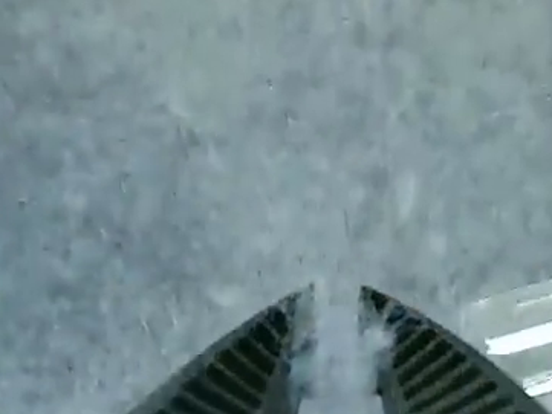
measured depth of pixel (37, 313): 23.3 cm.
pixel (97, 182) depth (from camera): 24.1 cm.
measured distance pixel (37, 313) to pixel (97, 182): 4.6 cm.
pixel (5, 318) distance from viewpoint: 23.4 cm.
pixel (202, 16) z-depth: 25.0 cm.
